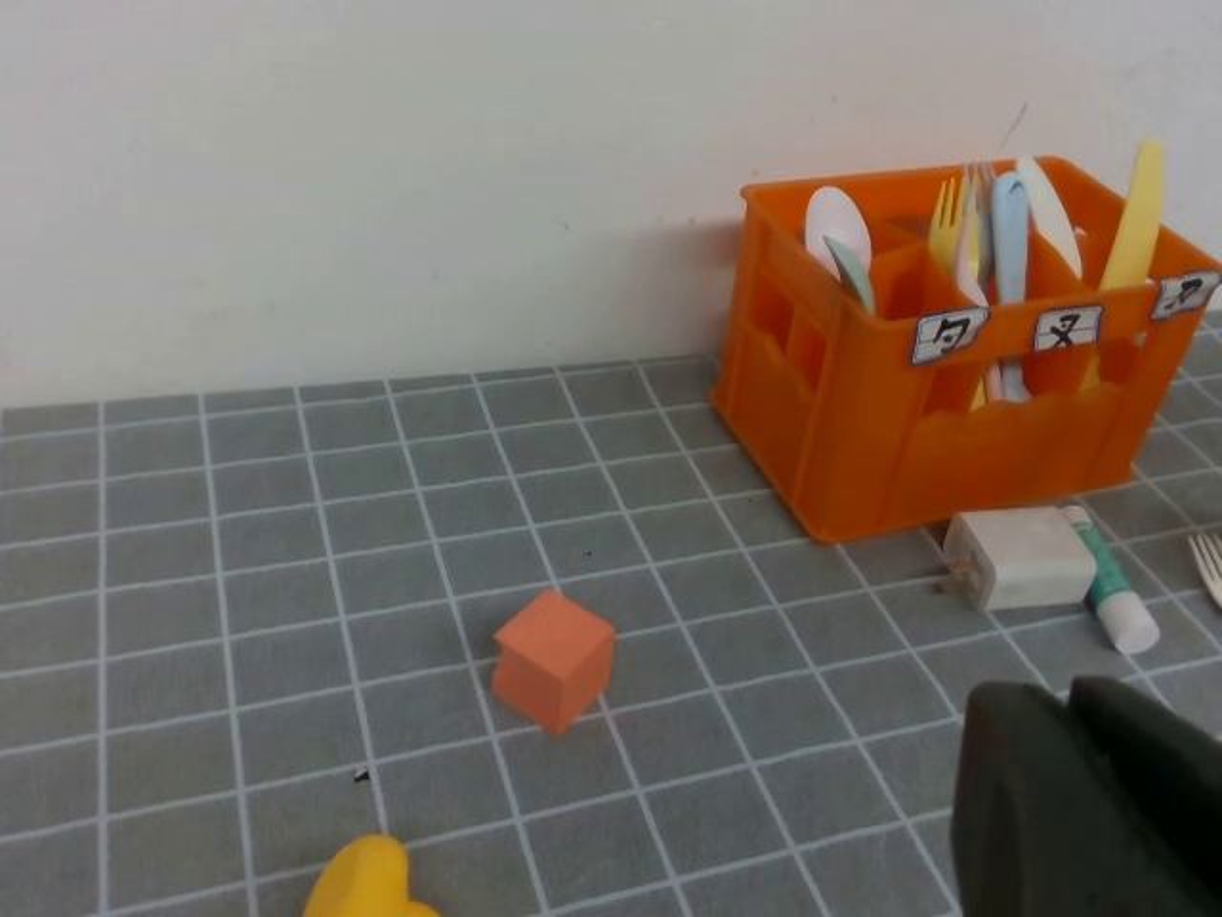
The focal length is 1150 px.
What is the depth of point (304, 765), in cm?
46.0
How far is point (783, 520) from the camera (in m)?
0.605
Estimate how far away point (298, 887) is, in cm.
41.9
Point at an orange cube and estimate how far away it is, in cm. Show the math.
Location: (556, 660)
Edge pixels: (516, 712), (585, 609)
Size in pixels = sqrt((585 - 516)**2 + (712 - 609)**2) = 124 px
True size ~ 5.2 cm
Distance from the camera = focal length * true size / size in pixels = 1150 * 5.2 / 124 = 48.2 cm
